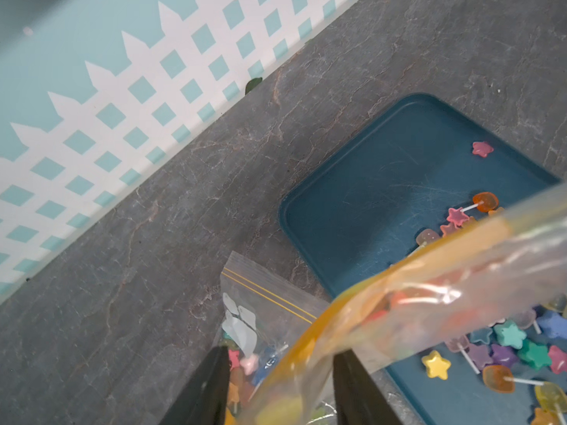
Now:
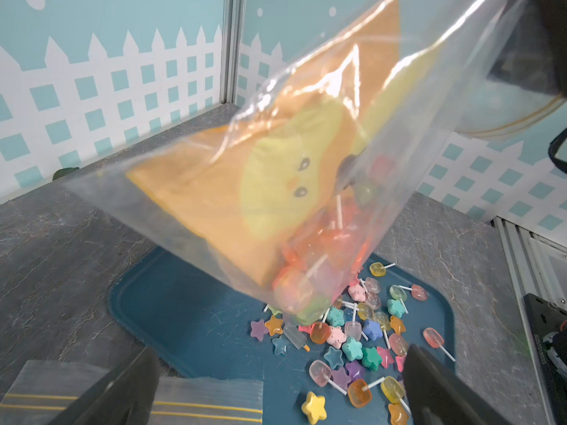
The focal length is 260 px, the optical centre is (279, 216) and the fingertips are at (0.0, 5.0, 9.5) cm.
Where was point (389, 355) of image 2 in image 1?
out of view
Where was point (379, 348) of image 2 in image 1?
[554, 349]
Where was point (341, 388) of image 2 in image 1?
[474, 363]
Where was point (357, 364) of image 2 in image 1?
[510, 351]
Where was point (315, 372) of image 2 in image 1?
[449, 337]
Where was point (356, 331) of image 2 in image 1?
[526, 318]
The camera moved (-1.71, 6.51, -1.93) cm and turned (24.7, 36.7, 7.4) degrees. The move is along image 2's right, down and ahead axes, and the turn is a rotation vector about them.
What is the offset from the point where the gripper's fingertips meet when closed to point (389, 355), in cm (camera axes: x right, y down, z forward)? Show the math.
Match in image 1: out of view, so can't triangulate
Estimated depth ≈ 30.4 cm
Right of the camera ≈ 12.9 cm
Down from the camera ≈ 15.3 cm
Offset = (right, down, depth) - fingertips = (12.9, 15.3, 30.4) - (0.0, 5.0, 9.5) = (12.9, 10.3, 20.9) cm
Between the fingers? no
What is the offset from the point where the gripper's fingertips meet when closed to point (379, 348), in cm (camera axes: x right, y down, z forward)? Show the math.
Match in image 1: (554, 349)
Lens distortion: small
With the camera's turn undone = (554, 349) rotated by (-24.7, -36.7, -7.4) degrees = (372, 416)
Shift in y = 416 - 348 = 68 px
Pixels from centre = 416 - 216 = 200 px
Depth = (focal length × move down - pixels from centre × move ahead) / shift = (260 × 6.51 - 200 × (-1.93)) / 68 = (1692.6 - (-386)) / 68 = 2078.6 / 68 = 30.6 cm
Right of the camera ≈ 11.8 cm
Down from the camera ≈ 14.6 cm
Offset = (right, down, depth) - fingertips = (11.8, 14.6, 30.6) - (0.0, 5.0, 9.5) = (11.8, 9.6, 21.1) cm
Between the fingers? no
